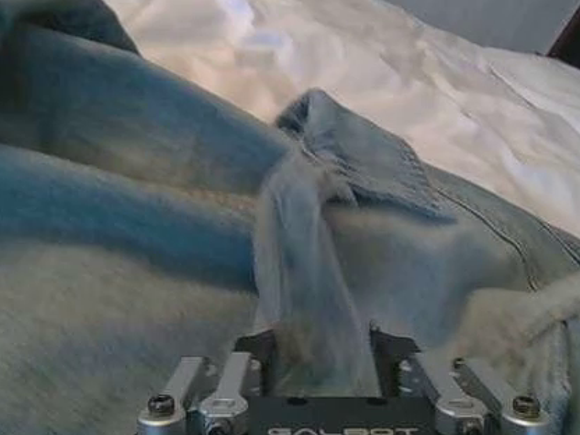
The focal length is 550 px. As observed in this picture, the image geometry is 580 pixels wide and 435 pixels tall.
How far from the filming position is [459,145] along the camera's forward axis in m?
0.564

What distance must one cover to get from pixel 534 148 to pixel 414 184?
420mm

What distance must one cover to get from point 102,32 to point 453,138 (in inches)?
15.16

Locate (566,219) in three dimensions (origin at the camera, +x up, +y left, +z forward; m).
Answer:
(-0.002, -0.273, 0.532)

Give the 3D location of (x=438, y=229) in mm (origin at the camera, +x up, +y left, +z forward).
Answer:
(-6, -78, 284)

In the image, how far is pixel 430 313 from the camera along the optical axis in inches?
10.42

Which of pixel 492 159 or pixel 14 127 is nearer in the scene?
pixel 14 127

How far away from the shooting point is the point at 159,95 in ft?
0.915

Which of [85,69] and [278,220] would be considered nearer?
[278,220]

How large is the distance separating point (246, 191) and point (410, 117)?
0.354 m

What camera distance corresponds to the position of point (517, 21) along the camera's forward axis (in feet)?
10.976

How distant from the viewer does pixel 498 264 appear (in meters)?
0.292

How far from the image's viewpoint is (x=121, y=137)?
0.907ft

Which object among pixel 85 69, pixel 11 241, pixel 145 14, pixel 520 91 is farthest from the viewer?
pixel 520 91

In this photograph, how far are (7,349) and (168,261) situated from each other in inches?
3.03

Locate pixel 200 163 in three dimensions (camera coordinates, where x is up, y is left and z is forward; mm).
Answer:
(28, 46, 283)

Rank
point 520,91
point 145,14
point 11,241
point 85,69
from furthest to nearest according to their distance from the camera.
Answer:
point 520,91 → point 145,14 → point 85,69 → point 11,241

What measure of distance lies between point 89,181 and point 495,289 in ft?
0.660

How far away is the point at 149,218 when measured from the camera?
235mm

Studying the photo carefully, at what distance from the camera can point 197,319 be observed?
0.742 feet

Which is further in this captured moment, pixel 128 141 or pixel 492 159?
pixel 492 159

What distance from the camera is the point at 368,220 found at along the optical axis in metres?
0.269

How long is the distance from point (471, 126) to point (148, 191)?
461mm
